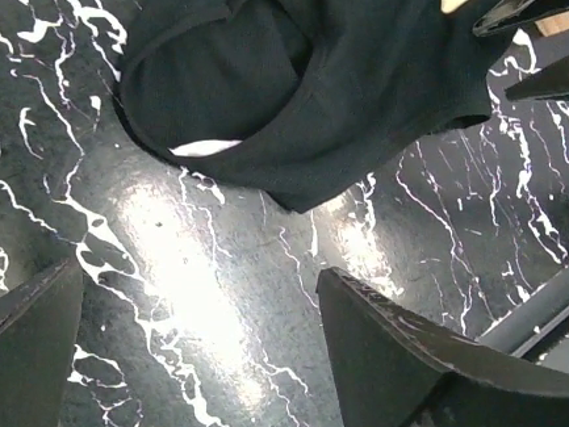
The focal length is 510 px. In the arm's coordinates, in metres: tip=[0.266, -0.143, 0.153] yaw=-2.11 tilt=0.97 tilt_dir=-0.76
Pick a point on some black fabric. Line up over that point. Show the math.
Black fabric: pixel (293, 44)
Going straight down, the gripper lands at: (128, 260)
Gap right in the picture ≈ 0.096 m
Gap up in the picture ≈ 0.132 m
Picture right, in the arm's axes = (cos(yaw), sin(yaw)) = (cos(-2.11), sin(-2.11)) = (-0.513, -0.858)
Picture up, in the arm's axes = (-sin(yaw), cos(yaw)) = (0.858, -0.513)
Move = gap right × picture right + gap up × picture up = 0.096 × (-0.513, -0.858) + 0.132 × (0.858, -0.513) = (0.064, -0.150) m
Goal = tip + move = (0.266, -0.143) + (0.064, -0.150) = (0.330, -0.293) m
Length of the move = √(0.064² + (-0.150)²) = 0.163 m
Lined up to begin with (within 0.02 m)? 0.163 ≥ 0.02, so no
